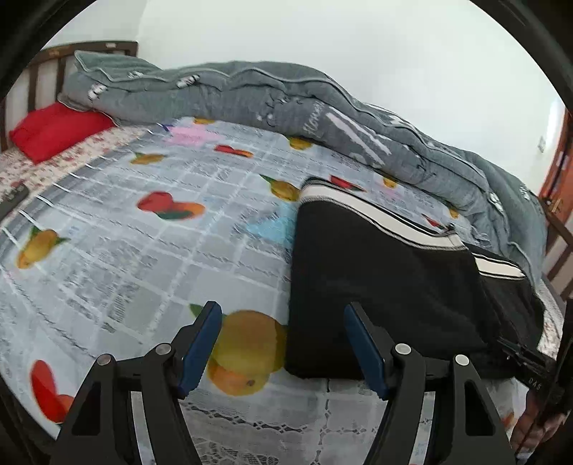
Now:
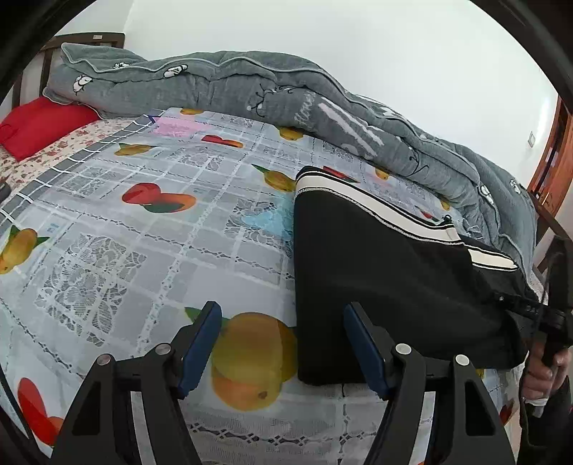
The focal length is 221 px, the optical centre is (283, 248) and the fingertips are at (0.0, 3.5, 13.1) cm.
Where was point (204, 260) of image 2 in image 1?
[209, 264]
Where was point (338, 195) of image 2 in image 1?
[340, 205]
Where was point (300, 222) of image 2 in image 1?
[301, 230]
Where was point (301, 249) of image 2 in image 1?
[301, 256]
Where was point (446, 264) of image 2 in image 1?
[449, 272]
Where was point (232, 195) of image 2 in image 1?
[239, 204]
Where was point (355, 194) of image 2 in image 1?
[357, 204]
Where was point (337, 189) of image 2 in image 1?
[339, 198]
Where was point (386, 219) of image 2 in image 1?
[386, 227]
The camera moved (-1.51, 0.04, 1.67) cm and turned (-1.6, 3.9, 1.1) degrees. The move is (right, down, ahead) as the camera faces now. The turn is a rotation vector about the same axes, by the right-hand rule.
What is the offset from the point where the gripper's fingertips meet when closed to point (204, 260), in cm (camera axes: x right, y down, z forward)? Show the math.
In image 1: (209, 264)
Lens distortion: small
Corrected for the turn = (209, 264) rotated by (1.6, -3.9, -1.1) degrees = (192, 260)
Disparity in x = 192 − 204 = -12 px
Pixels from centre = 192 − 283 = -91 px
Depth = (focal length × move right − pixels from centre × move ahead) ÷ disparity = (221 × (-1.51) − (-91) × 1.67) ÷ (-12) = (-333.71 − (-151.97)) ÷ (-12) = -181.74 ÷ (-12) = 15.1 cm
Right of the camera ≈ -5.7 cm
Down from the camera ≈ 0.8 cm
From the fingertips = (right, down, depth) − fingertips = (-5.7, 0.8, 15.1) − (0.0, 3.5, 13.1) = (-5.7, -2.7, 2.0) cm
Between the fingers? no
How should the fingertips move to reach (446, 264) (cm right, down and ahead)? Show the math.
In image 1: (449, 272)
Lens distortion: too large to triangulate
Depth ≈ 21.6 cm
Right of the camera ≈ 20.0 cm
Down from the camera ≈ 1.9 cm
From the fingertips = (right, down, depth) − fingertips = (20.0, 1.9, 21.6) − (0.0, 3.5, 13.1) = (20.0, -1.6, 8.5) cm
Between the fingers? no
